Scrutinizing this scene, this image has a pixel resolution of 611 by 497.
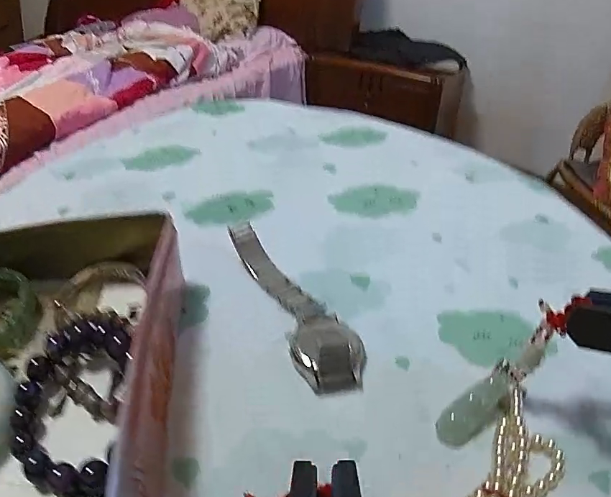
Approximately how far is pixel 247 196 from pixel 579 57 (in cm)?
175.0

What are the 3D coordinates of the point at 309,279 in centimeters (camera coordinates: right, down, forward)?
(0.2, 1.8, 25.7)

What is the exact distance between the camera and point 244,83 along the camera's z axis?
1366 millimetres

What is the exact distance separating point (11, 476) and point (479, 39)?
195.8cm

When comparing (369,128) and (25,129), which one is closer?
(369,128)

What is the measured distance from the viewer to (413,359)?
0.680 feet

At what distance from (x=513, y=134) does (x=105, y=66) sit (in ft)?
5.162

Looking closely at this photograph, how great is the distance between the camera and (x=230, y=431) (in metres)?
0.171

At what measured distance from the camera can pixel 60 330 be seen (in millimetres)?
195

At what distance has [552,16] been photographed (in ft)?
4.599

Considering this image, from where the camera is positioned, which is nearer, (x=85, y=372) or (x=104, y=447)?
(x=104, y=447)

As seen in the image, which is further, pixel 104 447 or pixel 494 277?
pixel 494 277

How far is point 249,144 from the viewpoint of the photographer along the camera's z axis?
0.411 m

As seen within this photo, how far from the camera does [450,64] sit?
1541mm

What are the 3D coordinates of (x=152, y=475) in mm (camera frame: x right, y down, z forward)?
(-56, 78, 135)

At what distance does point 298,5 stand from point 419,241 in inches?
66.16

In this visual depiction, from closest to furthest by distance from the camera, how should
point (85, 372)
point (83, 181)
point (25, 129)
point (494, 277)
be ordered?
point (85, 372)
point (494, 277)
point (83, 181)
point (25, 129)

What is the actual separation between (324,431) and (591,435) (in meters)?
0.128

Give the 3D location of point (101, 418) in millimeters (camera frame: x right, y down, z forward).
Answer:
(-91, 69, 169)

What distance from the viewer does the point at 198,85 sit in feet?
4.121

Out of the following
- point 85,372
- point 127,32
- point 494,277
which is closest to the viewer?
point 85,372

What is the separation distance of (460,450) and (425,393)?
0.033 m

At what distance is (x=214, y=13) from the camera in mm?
1590
